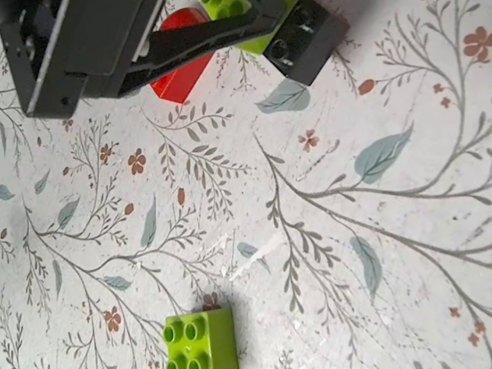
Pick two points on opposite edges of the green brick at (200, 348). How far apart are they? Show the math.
Real size ≈ 3.7 cm
Edges: (167, 352), (236, 344)
Size in the image = √((236 − 167)² + (352 − 344)²) = 69 px
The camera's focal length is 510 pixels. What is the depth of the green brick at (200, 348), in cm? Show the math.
Depth = focal length × real size ÷ size in the image = 510 × 3.7 ÷ 69 = 27.3 cm
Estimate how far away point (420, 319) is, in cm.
21.1
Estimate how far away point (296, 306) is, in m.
0.248
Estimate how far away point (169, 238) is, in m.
0.310
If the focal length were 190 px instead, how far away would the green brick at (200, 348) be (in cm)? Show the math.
Depth = focal length × real size ÷ size in the image = 190 × 3.7 ÷ 69 = 10.2 cm
